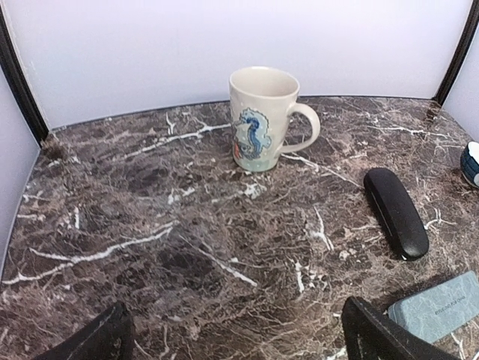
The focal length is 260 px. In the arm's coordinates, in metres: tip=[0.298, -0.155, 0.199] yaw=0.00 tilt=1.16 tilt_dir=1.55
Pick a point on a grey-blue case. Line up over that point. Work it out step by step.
Grey-blue case: at (435, 311)
Spot straight below the gripper: (231, 353)
Offset right in the picture ≈ 0.244 m
Offset up in the picture ≈ 0.007 m
Picture right, in the arm's axes = (cos(yaw), sin(yaw)) = (cos(0.00), sin(0.00)) = (1.000, 0.000)
Picture up, in the arm's axes = (-sin(yaw), cos(yaw)) = (0.000, 1.000)
Move = offset right × picture right + offset up × picture up = 0.244 × (1.000, 0.000) + 0.007 × (0.000, 1.000) = (0.244, 0.007) m
New position = tip + move = (0.298, -0.155) + (0.244, 0.007) = (0.542, -0.148) m
Length of the move = √(0.244² + 0.007²) = 0.244 m
Lined up before moving (within 0.02 m)? 0.244 ≥ 0.02, so no
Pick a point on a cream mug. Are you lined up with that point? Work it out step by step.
Cream mug: at (260, 145)
Spot straight below the gripper: (231, 353)
Offset right in the picture ≈ 0.039 m
Offset up in the picture ≈ 0.253 m
Picture right, in the arm's axes = (cos(yaw), sin(yaw)) = (cos(0.00), sin(0.00)) = (1.000, 0.000)
Picture up, in the arm's axes = (-sin(yaw), cos(yaw)) = (0.000, 1.000)
Move = offset right × picture right + offset up × picture up = 0.039 × (1.000, 0.000) + 0.253 × (0.000, 1.000) = (0.039, 0.253) m
New position = tip + move = (0.298, -0.155) + (0.039, 0.253) = (0.337, 0.098) m
Length of the move = √(0.039² + 0.253²) = 0.256 m
Lined up (within 0.02 m)? 0.256 ≥ 0.02, so no
